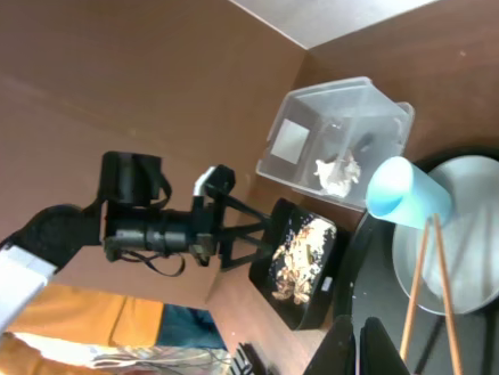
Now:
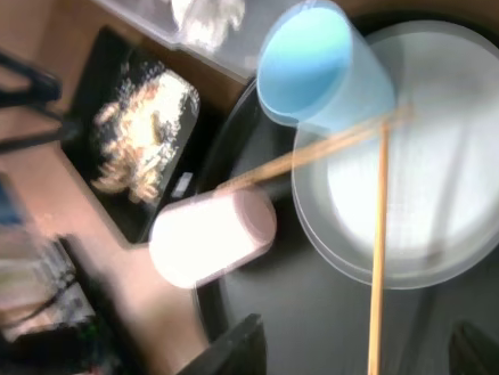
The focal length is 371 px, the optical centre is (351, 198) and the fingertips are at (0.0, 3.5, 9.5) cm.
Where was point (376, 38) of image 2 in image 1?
[433, 171]
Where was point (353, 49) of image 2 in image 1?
[413, 178]
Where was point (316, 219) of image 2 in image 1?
[410, 285]
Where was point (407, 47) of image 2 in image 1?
[453, 174]
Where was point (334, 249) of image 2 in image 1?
[423, 302]
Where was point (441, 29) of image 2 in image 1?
[470, 159]
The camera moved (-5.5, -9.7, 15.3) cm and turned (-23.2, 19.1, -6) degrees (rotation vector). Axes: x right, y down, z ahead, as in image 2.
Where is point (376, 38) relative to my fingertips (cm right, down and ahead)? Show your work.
Match in image 1: (433, 171)
Lens distortion: small
Without the rotation = (433, 171) rotated by (23.2, -19.1, 6) degrees = (320, 10)
Parallax in x = 320 − 376 = -56 px
Pixels from centre = 320 − 351 = -31 px
Depth = (focal length × move right − pixels from centre × move ahead) ÷ parallax = (371 × (-5.5) − (-31) × 15.3) ÷ (-56) = (-2040.5 − (-474.3)) ÷ (-56) = -1566.2 ÷ (-56) = 28.0 cm
Right of the camera = (x − centre x) × depth ÷ focal length = (376 − 351) × 28.0 ÷ 371 = 1.9 cm
Down from the camera = (y − centre y) × depth ÷ focal length = (38 − 198) × 28.0 ÷ 371 = -12.1 cm
From the fingertips = (right, down, depth) − fingertips = (1.9, -12.1, 28.0) − (0.0, 3.5, 9.5) = (1.9, -15.6, 18.5) cm
Is that point where the fingertips would close? no
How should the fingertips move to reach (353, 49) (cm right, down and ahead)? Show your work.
Match in image 1: (413, 178)
Lens distortion: small
Without the rotation = (413, 178) rotated by (23.2, -19.1, 6) degrees = (297, 14)
Parallax in x = 297 − 353 = -56 px
Pixels from centre = 297 − 351 = -54 px
Depth = (focal length × move right − pixels from centre × move ahead) ÷ parallax = (371 × (-5.5) − (-54) × 15.3) ÷ (-56) = (-2040.5 − (-826.2)) ÷ (-56) = -1214.3 ÷ (-56) = 21.7 cm
Right of the camera = (x − centre x) × depth ÷ focal length = (353 − 351) × 21.7 ÷ 371 = 0.1 cm
Down from the camera = (y − centre y) × depth ÷ focal length = (49 − 198) × 21.7 ÷ 371 = -8.7 cm
From the fingertips = (right, down, depth) − fingertips = (0.1, -8.7, 21.7) − (0.0, 3.5, 9.5) = (0.1, -12.2, 12.2) cm
Is that point where the fingertips would close? no
